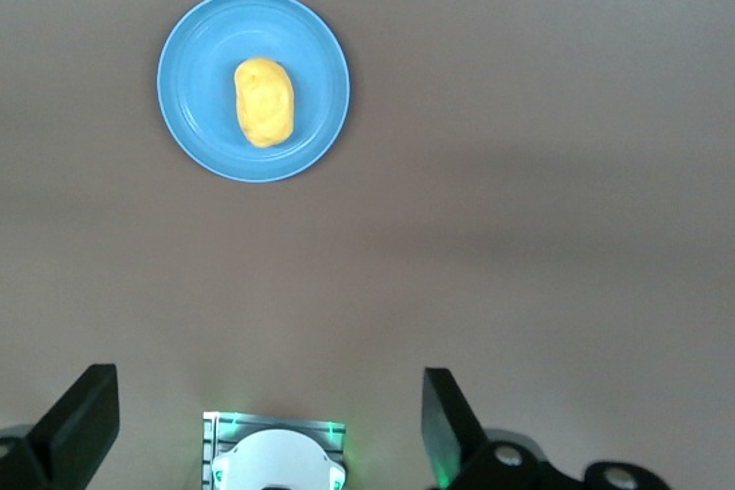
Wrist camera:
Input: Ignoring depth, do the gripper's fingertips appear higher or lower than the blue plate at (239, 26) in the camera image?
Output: lower
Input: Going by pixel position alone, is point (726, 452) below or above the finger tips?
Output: below
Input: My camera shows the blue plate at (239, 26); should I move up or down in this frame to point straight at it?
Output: up
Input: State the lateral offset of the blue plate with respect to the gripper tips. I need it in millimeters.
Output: left by 57
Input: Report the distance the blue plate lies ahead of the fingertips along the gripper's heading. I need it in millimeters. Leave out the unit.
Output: 393
